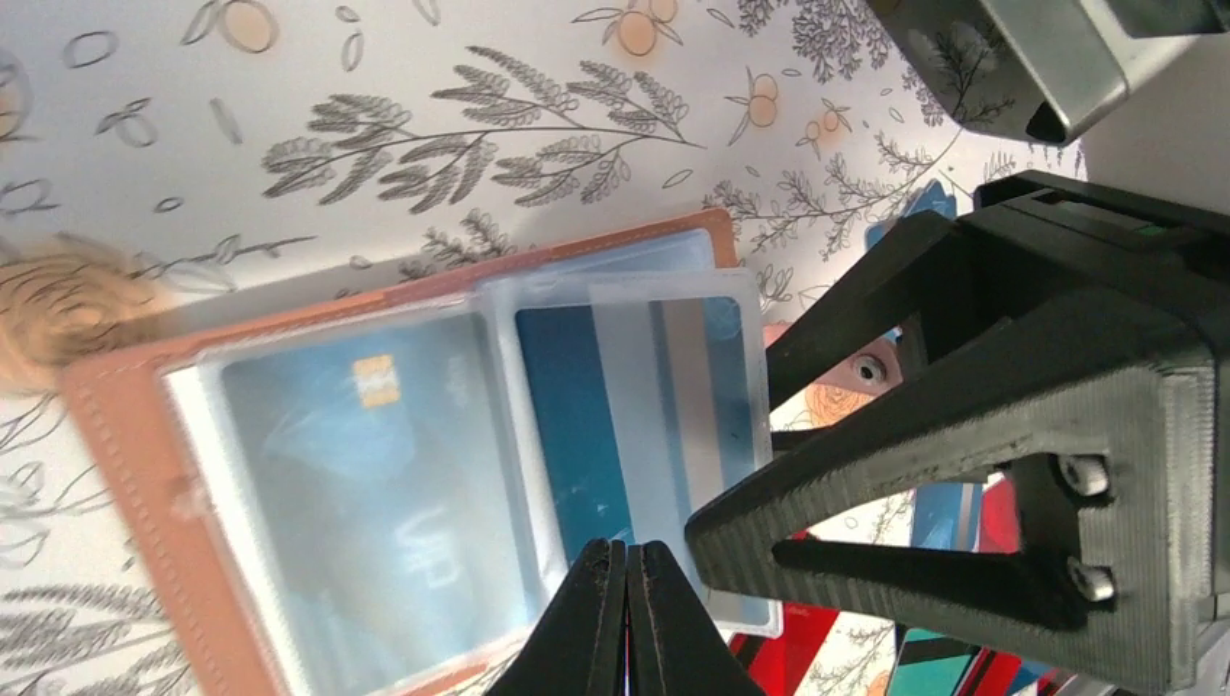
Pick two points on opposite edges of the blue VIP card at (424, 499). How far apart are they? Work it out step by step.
Real size ~ 5.3 cm
Edge pixels: (267, 535), (513, 479)
Size in pixels = sqrt((513 - 267)**2 + (535 - 479)**2) = 252 px
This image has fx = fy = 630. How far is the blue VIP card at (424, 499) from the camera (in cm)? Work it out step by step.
Depth = focal length * real size / size in pixels = 630 * 5.3 / 252 = 13.2 cm
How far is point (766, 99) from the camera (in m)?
0.187
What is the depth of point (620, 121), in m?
0.164
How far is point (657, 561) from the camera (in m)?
0.081
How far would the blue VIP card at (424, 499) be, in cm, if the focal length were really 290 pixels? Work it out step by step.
Depth = focal length * real size / size in pixels = 290 * 5.3 / 252 = 6.1 cm
